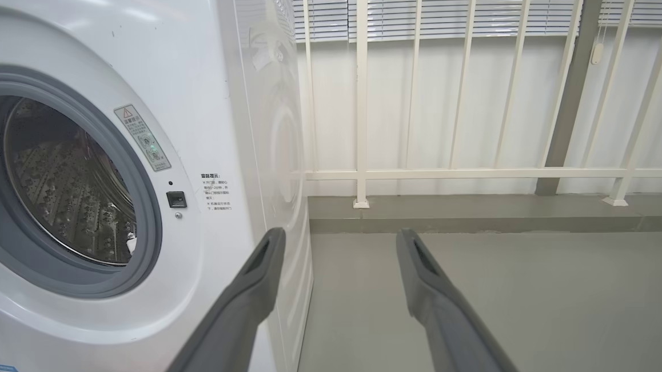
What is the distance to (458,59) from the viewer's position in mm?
1265

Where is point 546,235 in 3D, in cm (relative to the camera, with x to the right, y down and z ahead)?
(92.1, 20.9, 116.5)

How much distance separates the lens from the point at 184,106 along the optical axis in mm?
310

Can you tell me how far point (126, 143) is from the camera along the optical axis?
34.8 centimetres

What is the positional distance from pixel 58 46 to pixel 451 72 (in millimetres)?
1323

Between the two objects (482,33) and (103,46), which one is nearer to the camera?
(103,46)

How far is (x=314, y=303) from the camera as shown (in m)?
0.838

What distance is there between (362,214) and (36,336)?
107.6cm

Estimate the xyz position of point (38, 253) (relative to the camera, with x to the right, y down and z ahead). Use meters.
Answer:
(-0.507, 0.115, 0.456)

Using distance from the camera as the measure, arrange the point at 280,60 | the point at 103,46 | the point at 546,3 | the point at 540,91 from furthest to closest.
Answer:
the point at 540,91 → the point at 546,3 → the point at 280,60 → the point at 103,46

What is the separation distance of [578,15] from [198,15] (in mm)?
1418

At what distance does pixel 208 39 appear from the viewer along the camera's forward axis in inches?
11.40

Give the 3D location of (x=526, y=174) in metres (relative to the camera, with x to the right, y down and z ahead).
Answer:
(0.905, -0.056, 1.296)

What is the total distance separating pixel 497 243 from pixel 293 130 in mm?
983

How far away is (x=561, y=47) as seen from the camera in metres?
1.243

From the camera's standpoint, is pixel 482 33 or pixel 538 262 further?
pixel 482 33

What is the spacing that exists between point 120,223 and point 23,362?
353 millimetres

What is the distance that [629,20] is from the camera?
1.022m

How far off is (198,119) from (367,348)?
0.644 meters

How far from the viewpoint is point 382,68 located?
1.306m

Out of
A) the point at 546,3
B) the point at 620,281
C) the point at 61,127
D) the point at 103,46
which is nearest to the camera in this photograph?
the point at 103,46

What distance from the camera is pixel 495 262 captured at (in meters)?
1.002
